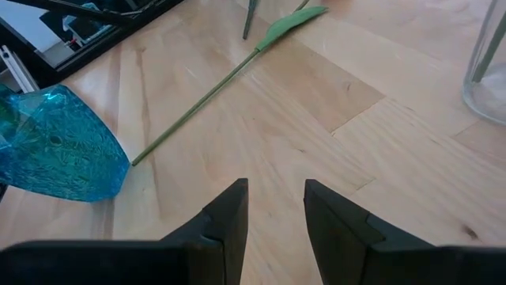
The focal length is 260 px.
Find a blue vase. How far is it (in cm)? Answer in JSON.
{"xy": [64, 161], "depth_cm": 19.7}
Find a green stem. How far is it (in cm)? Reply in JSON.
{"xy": [213, 92], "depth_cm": 27.8}
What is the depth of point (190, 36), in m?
0.416
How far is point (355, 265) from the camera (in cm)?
6.4
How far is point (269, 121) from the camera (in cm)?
21.2
